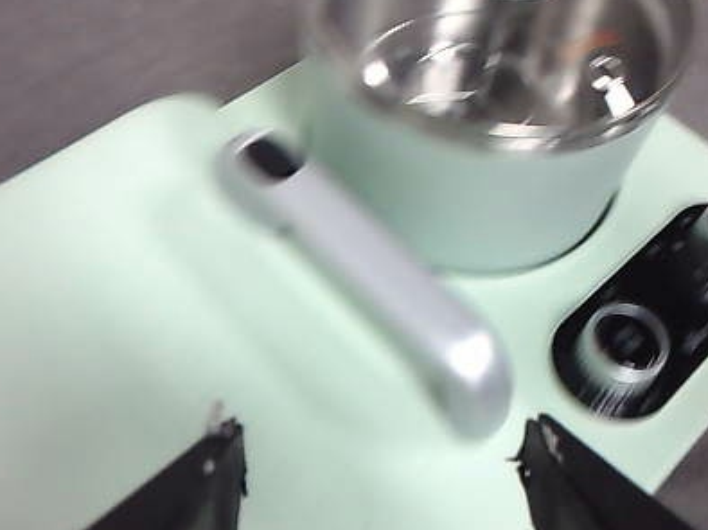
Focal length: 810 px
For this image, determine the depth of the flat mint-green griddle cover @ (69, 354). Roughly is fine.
29 cm
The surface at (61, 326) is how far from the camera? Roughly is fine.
30 cm
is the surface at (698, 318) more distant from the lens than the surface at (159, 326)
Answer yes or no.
yes
